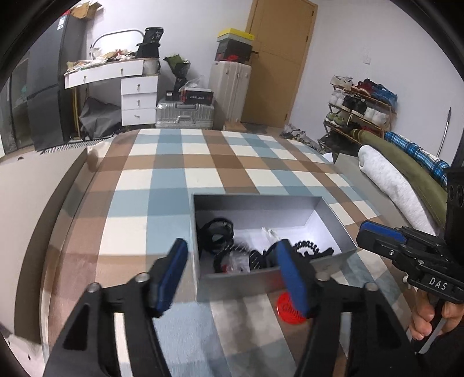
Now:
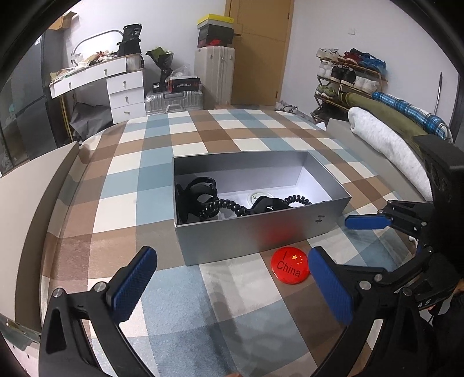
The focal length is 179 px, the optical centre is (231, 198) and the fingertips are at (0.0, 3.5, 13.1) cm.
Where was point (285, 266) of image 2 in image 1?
[289, 308]
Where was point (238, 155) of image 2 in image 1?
[255, 198]
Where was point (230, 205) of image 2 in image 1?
[243, 249]
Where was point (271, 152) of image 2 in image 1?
[286, 196]
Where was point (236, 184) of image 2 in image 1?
[249, 222]
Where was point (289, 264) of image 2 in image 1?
[293, 306]
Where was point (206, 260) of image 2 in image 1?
[217, 297]
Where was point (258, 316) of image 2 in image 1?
[262, 353]
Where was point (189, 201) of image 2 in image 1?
[204, 239]
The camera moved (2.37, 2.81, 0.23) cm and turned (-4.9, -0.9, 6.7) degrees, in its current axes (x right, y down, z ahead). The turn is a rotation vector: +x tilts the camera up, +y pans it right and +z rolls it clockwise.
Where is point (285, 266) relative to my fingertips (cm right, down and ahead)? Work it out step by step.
Match in image 1: (289, 308)
Lens distortion: too large to triangulate
Estimated depth ≈ 16.4 cm
Right of the camera ≈ 5.4 cm
Down from the camera ≈ 6.9 cm
Offset = (right, down, depth) - fingertips = (5.4, 6.9, 16.4) - (0.0, 3.5, 13.1) = (5.4, 3.4, 3.3) cm
If I closed now, would that point be between the fingertips? no
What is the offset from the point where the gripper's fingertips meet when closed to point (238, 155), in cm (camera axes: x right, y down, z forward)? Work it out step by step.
Match in image 1: (255, 198)
Lens distortion: small
With the camera's turn undone = (255, 198) rotated by (4.9, 0.9, -6.7) degrees = (257, 180)
Disparity in y = 180 - 155 = 25 px
Pixels from centre = 180 - 198 = -18 px
Depth = (focal length * move down - pixels from centre * move ahead) / disparity = (179 * 2.81 - (-18) * 0.23) / 25 = (502.99 - (-4.14)) / 25 = 507.13 / 25 = 20.3 cm
Right of the camera = (x - centre x) * depth / focal length = (238 - 231) * 20.3 / 179 = 0.8 cm
Down from the camera = (y - centre y) * depth / focal length = (155 - 198) * 20.3 / 179 = -4.9 cm
Offset = (right, down, depth) - fingertips = (0.8, -4.9, 20.3) - (0.0, 3.5, 13.1) = (0.8, -8.4, 7.2) cm
If I closed now, would that point be between the fingertips? no
